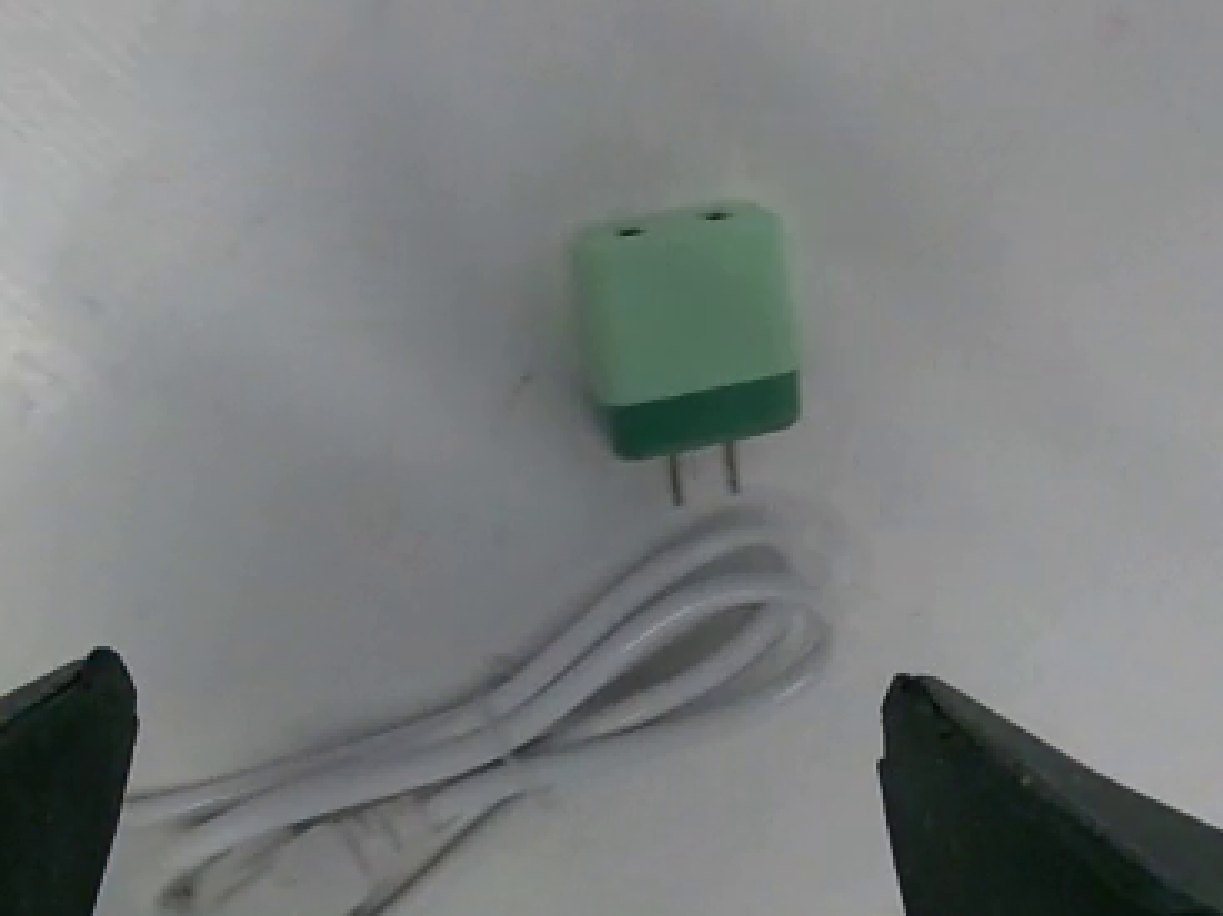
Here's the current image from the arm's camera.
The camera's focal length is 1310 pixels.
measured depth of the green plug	257 millimeters
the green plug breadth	42 millimeters
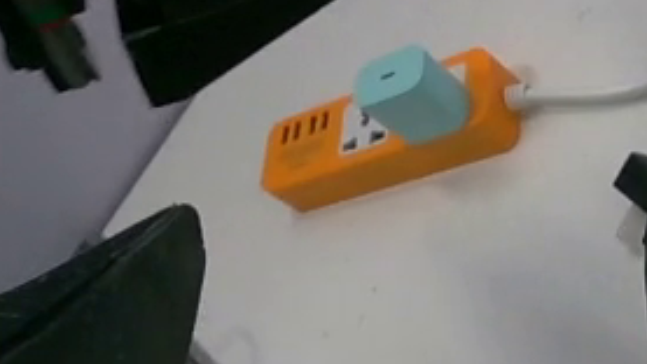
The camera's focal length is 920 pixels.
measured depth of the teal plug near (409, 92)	438 millimeters
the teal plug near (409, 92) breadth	53 millimeters
